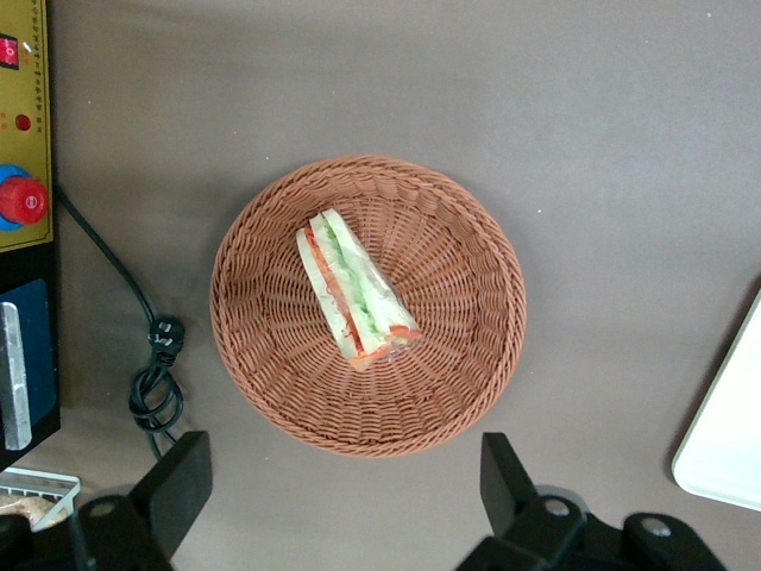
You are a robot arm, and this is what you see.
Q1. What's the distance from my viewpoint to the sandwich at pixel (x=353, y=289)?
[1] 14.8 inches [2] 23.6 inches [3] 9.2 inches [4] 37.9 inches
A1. [1] 14.8 inches

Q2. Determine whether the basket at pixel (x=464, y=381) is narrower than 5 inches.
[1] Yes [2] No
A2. [2] No

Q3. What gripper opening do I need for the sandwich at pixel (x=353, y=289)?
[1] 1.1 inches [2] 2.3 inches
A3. [2] 2.3 inches

